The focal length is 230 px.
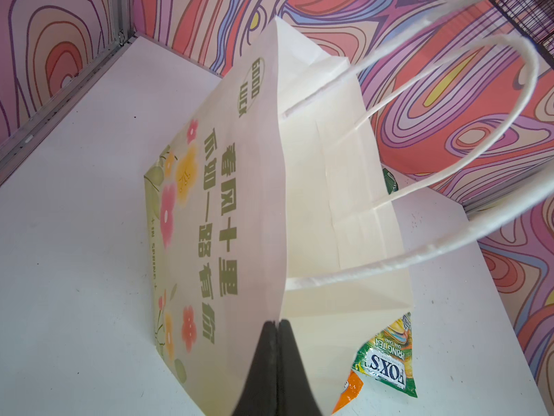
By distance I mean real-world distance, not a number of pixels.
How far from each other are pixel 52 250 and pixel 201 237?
244mm

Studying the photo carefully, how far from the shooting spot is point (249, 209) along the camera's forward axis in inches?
4.87

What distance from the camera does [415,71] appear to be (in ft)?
1.877

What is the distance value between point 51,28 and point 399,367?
2.480 ft

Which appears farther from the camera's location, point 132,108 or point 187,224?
point 132,108

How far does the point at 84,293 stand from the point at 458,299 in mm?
761

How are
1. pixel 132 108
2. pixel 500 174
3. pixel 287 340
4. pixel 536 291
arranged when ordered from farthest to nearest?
pixel 500 174 → pixel 536 291 → pixel 132 108 → pixel 287 340

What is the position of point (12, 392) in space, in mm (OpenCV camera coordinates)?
(-251, 163, 214)

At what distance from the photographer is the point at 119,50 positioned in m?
0.472

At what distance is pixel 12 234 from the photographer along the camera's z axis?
26.2 centimetres

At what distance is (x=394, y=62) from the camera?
560mm

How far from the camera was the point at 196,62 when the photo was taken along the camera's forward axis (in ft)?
1.887

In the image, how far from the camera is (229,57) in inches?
22.30

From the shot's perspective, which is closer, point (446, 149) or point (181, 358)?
point (181, 358)

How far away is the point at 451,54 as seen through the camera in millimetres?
540

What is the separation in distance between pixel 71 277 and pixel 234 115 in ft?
0.922

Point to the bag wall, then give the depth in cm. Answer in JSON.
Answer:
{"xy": [247, 216], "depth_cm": 12.3}

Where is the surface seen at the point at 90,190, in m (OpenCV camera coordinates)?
(-0.266, -0.023, 0.321)
